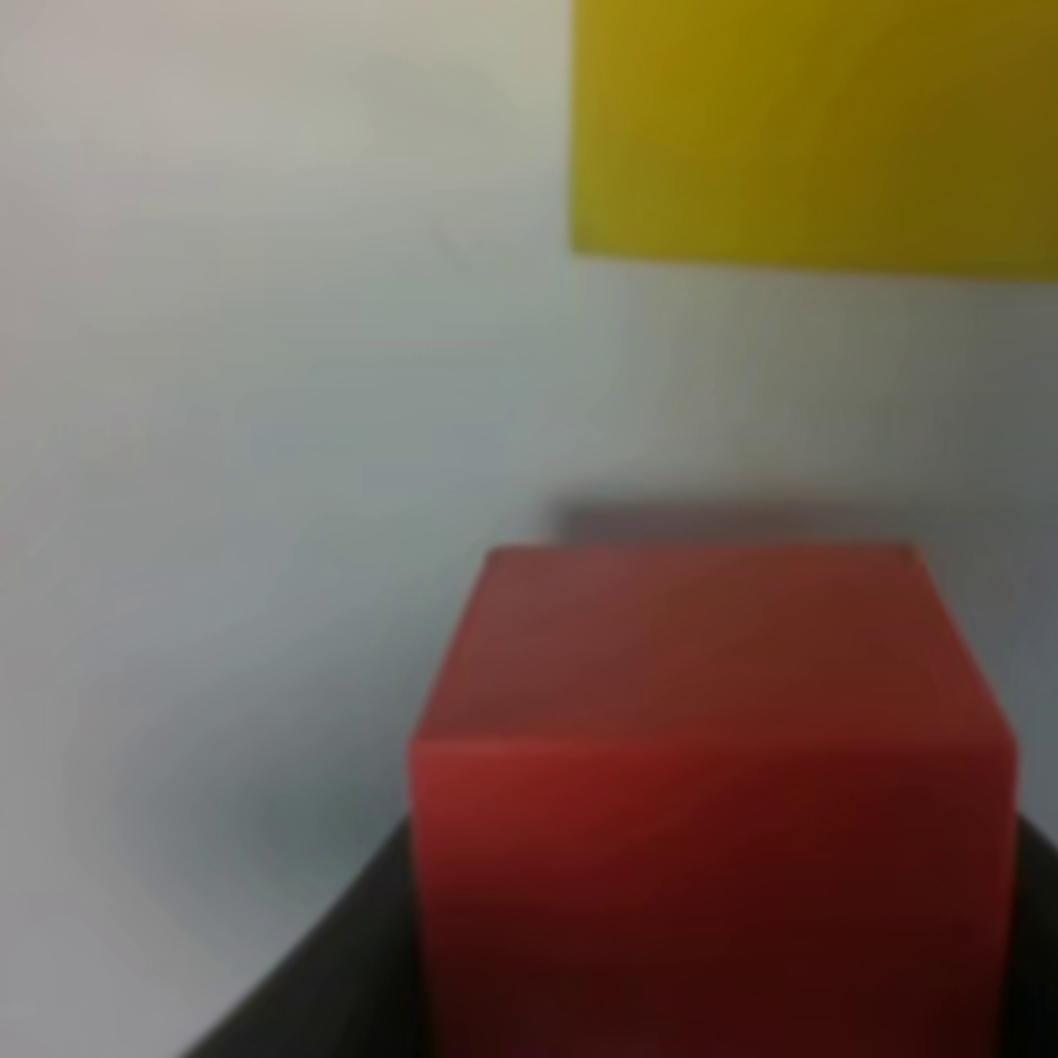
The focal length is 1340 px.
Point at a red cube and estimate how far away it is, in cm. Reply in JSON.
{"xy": [713, 774], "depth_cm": 9.7}
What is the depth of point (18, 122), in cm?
12.1
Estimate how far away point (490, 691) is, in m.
0.10
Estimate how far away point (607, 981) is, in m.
0.10
